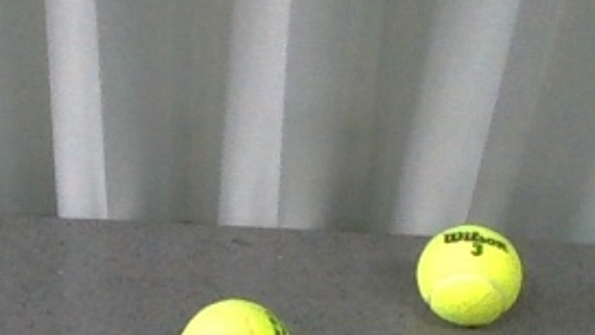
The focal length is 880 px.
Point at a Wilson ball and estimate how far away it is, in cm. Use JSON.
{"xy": [469, 266], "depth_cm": 57.3}
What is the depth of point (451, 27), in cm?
62.7
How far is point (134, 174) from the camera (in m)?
0.697
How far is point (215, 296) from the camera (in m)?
0.621
